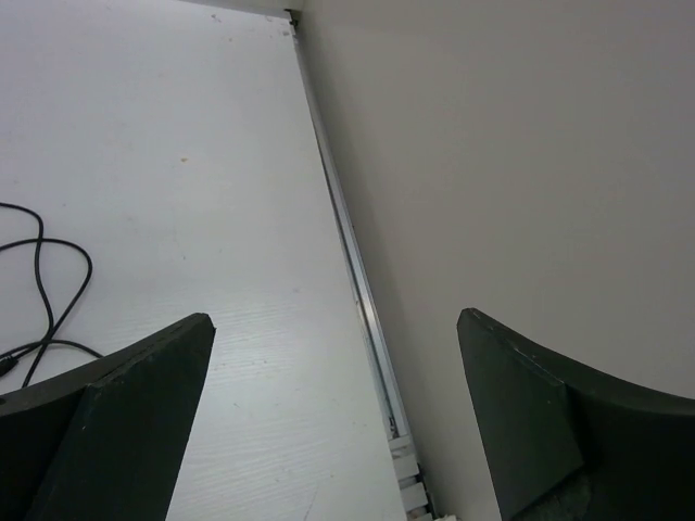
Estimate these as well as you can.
- nearer item, point (x=213, y=16) vs point (x=370, y=345): point (x=370, y=345)
- true distance point (x=529, y=470) to point (x=13, y=355) (inches): 16.4
- point (x=13, y=355) distance from viewpoint (inches): 14.0
- measured depth of point (x=39, y=109) (inches): 17.7
- camera depth of point (x=529, y=470) (inches): 3.6
- point (x=440, y=110) depth value (inches): 16.3
